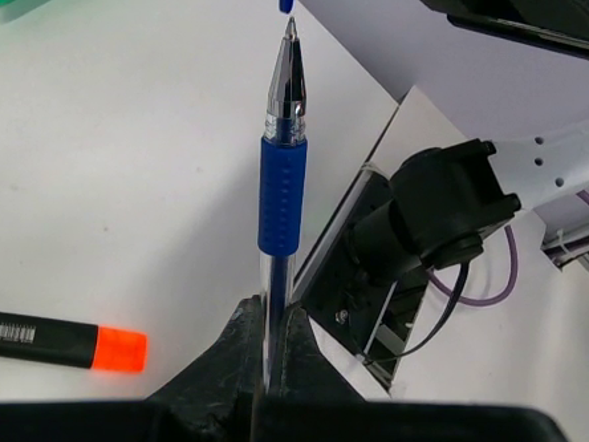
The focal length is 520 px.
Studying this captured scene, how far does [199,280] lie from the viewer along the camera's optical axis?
38.8 centimetres

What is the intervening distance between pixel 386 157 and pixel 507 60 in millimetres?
188

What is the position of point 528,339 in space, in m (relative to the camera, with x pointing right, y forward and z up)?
(0.274, 0.598, -0.138)

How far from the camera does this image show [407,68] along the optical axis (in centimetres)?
67.0

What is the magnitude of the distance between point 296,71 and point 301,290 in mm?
338

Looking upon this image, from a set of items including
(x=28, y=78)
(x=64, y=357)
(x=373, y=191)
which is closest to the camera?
(x=64, y=357)

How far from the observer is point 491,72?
2.072ft

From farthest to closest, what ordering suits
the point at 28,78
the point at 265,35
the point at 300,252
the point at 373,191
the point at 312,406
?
the point at 265,35, the point at 373,191, the point at 300,252, the point at 28,78, the point at 312,406

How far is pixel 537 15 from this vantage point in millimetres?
120

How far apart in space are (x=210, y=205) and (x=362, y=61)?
1.184 ft

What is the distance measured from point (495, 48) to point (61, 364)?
1.842 feet

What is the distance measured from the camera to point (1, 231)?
12.74 inches

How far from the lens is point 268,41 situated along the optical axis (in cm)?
56.7

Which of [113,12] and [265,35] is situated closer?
[113,12]

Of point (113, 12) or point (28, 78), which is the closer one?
point (28, 78)

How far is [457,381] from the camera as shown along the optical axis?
1.631ft

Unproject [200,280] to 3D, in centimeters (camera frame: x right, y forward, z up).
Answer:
(-7.0, 38.8, -4.5)

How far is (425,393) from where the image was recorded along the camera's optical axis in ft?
1.529

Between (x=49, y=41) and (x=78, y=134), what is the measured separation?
8.3cm

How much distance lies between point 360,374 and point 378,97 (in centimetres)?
35.3

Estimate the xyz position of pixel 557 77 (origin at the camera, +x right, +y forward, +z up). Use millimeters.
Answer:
(302, 605, 164)

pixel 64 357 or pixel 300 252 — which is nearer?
pixel 64 357

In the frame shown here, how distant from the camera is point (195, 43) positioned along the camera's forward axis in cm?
50.2
